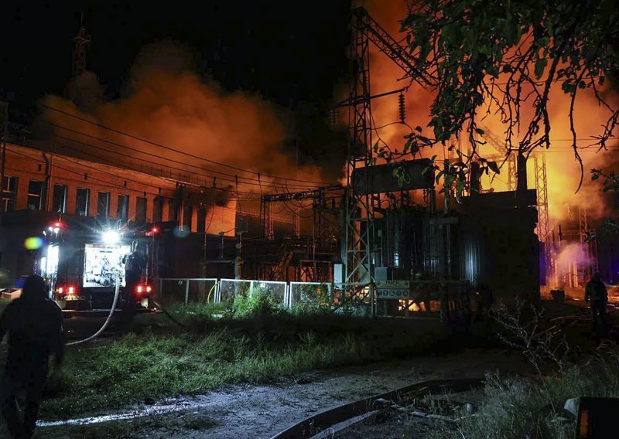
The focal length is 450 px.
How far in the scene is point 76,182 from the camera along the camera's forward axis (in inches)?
1150

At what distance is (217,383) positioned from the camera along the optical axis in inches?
297

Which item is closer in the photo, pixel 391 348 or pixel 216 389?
pixel 216 389

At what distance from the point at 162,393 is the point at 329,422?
2.85 m

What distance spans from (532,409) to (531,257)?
70.1 feet

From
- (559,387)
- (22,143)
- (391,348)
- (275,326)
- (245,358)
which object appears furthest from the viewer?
(22,143)

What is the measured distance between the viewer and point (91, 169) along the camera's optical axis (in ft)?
98.6

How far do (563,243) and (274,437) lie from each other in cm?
4777

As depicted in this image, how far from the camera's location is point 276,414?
6.06m

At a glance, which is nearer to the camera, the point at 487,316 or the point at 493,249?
the point at 487,316

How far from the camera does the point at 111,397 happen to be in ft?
21.7

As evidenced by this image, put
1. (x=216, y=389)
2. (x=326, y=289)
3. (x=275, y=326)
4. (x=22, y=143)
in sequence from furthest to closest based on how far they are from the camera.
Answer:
(x=22, y=143)
(x=326, y=289)
(x=275, y=326)
(x=216, y=389)

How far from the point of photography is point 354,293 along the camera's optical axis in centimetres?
1580

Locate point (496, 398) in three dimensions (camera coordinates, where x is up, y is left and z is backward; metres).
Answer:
(-2.01, -2.09, -5.09)

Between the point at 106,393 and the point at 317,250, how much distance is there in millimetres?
23839

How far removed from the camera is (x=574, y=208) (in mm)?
42531

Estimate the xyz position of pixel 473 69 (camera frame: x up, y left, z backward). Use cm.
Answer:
(144, -158, -439)

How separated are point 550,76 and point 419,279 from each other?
51.8 ft

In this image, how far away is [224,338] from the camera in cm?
1085

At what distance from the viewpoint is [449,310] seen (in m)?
13.9

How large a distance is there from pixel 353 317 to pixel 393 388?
6886 millimetres

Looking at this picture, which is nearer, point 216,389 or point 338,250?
point 216,389

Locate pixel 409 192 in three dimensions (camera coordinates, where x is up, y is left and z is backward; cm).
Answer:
(167, -611, -2772)
